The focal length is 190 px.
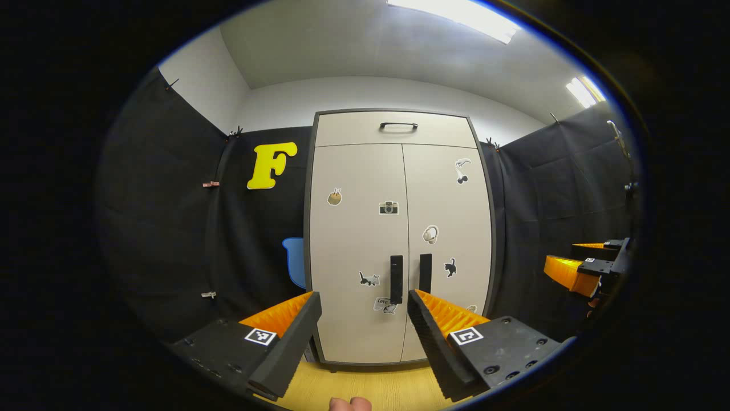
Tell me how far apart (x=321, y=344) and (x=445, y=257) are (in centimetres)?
46.2

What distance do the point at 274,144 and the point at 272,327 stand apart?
104.8cm

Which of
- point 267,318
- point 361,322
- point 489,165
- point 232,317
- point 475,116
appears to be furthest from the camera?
point 475,116

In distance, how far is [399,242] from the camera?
0.432 meters

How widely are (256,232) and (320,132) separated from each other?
2.076ft

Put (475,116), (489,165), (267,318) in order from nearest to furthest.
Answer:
(267,318)
(489,165)
(475,116)

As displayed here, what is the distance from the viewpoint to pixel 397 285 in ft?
1.255

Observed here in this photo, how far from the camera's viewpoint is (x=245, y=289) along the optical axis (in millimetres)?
719

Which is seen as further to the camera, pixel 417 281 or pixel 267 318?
pixel 417 281

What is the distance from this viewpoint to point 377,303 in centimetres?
40.8

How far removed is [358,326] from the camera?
15.74 inches

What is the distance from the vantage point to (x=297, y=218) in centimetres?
83.2

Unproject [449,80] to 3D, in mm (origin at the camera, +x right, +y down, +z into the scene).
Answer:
(1023, -1740, 1474)

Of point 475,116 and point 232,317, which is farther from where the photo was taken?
point 475,116

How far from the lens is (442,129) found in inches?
19.53

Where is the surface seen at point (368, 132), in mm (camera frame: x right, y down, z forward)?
(14, -254, 496)

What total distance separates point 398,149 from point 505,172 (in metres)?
1.006

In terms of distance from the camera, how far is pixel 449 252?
0.420m

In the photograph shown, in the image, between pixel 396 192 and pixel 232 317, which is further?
pixel 232 317

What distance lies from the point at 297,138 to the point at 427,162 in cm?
76.5

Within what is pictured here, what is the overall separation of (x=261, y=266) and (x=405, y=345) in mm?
749

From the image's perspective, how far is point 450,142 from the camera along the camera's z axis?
48.5 centimetres

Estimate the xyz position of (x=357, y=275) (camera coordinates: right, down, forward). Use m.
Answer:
(-0.016, 0.186, 0.421)
